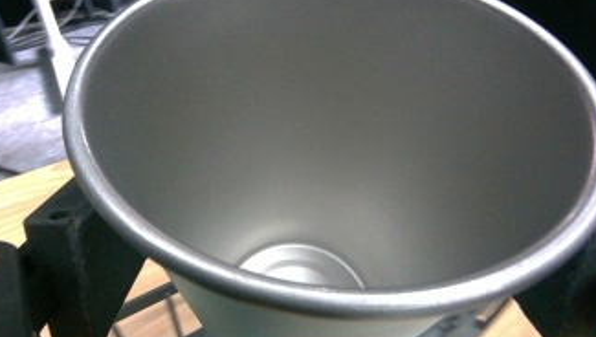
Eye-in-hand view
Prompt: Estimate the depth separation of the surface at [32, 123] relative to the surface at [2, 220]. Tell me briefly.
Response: With the surface at [2, 220] set to zero depth, the surface at [32, 123] sits at 98.8 cm.

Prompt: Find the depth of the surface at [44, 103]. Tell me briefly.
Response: From where the picture was taken, the surface at [44, 103] is about 139.2 cm away.

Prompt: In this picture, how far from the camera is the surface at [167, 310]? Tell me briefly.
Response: The estimated depth of the surface at [167, 310] from the camera is 28.3 cm.

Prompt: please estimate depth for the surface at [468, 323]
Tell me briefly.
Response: The camera sees the surface at [468, 323] at a depth of 28.1 cm.

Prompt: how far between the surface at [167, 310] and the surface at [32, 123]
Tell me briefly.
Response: The estimated distance from the surface at [32, 123] to the surface at [167, 310] is 134.7 cm.

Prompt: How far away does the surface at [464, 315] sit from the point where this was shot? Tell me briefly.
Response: Looking through the camera, the surface at [464, 315] is about 28.3 cm away.

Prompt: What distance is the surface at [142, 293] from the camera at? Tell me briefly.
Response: The range from the camera to the surface at [142, 293] is 28.9 cm.

